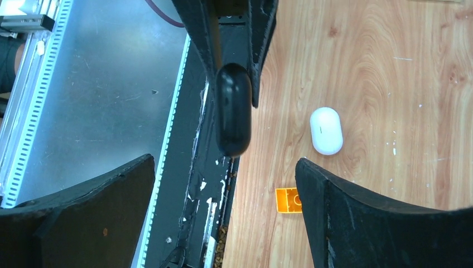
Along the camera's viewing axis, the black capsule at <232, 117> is 157 millimetres out.
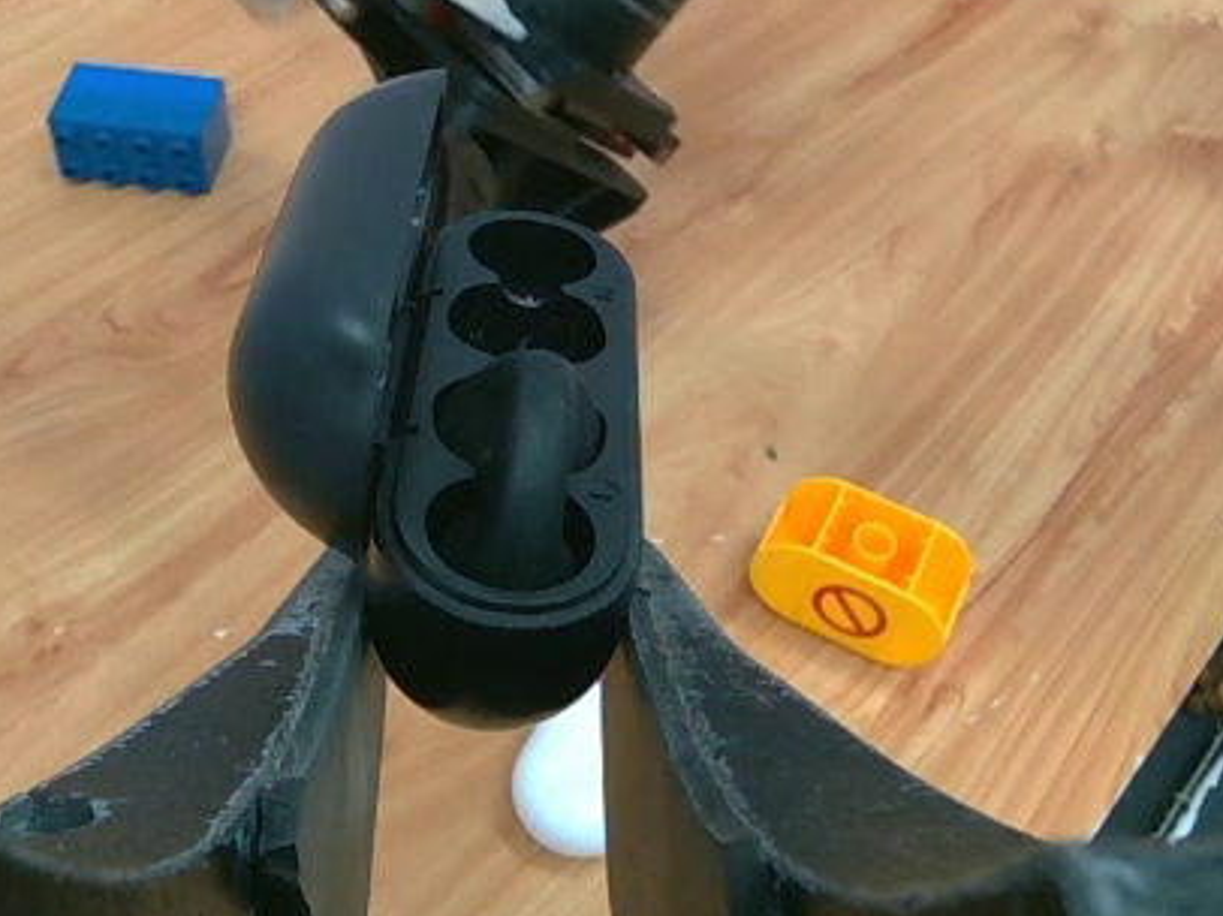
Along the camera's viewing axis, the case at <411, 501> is 109 millimetres out.
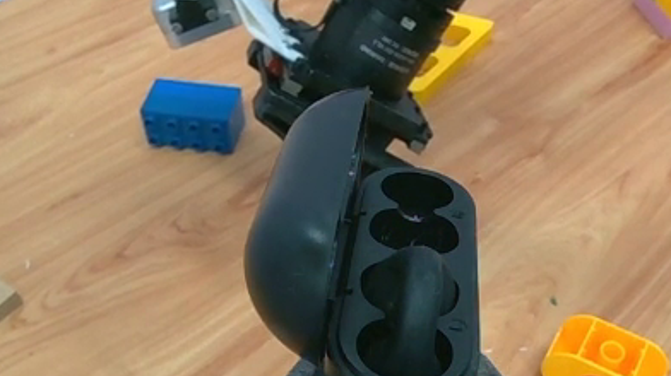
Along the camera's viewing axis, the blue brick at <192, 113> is 517 millimetres out.
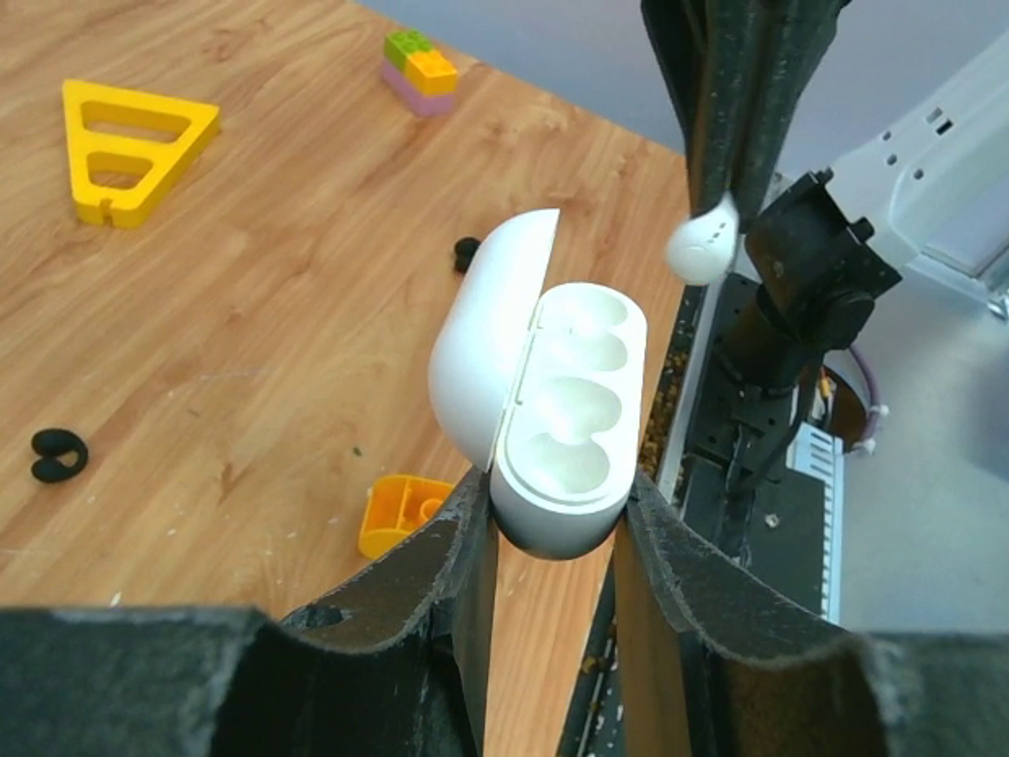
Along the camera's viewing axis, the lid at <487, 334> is 115 millimetres out.
